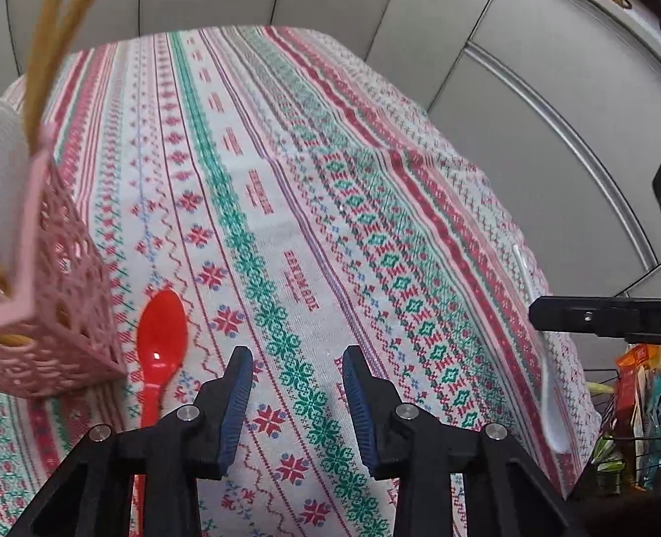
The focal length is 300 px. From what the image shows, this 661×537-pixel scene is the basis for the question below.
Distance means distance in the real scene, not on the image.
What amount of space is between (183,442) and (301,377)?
9.5 centimetres

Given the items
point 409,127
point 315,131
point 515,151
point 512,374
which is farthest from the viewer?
point 515,151

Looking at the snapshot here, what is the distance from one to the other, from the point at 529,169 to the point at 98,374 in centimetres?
84.9

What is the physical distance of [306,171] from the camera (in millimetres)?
225

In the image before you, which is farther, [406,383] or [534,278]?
[534,278]

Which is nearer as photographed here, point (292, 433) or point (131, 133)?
point (292, 433)

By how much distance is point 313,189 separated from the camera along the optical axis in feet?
0.728

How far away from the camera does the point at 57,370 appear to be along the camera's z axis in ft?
0.258

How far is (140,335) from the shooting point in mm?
131

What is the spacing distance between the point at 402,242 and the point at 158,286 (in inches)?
6.68

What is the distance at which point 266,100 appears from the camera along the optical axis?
0.278m

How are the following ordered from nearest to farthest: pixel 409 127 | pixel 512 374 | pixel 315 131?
pixel 512 374 → pixel 315 131 → pixel 409 127

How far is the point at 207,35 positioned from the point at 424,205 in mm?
428

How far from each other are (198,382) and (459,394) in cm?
16.1

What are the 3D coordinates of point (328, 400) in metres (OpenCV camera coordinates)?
(0.000, 0.070, 0.151)

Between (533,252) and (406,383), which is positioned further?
(533,252)

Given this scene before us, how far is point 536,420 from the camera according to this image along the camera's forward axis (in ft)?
0.619

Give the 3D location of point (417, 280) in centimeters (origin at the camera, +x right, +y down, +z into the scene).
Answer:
(6.1, 0.8, 20.9)

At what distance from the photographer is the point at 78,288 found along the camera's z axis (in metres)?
0.086

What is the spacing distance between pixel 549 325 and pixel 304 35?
55.7cm

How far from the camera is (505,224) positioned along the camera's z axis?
0.287 metres

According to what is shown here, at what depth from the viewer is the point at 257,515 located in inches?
4.30

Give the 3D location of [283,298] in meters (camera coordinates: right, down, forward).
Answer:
(-0.027, 0.017, 0.172)
